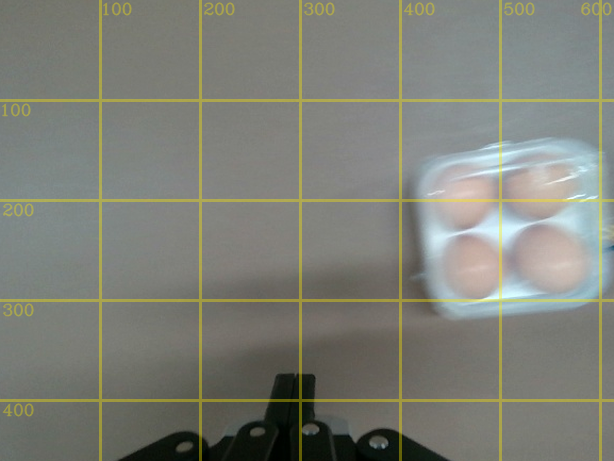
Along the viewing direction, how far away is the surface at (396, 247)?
29.9 cm
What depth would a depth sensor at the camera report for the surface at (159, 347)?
34.3 cm
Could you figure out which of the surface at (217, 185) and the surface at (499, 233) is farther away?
the surface at (217, 185)
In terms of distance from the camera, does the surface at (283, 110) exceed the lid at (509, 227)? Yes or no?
yes
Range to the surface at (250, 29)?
30.7 cm
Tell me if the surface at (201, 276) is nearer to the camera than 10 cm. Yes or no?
no
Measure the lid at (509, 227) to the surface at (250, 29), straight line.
22.8 cm
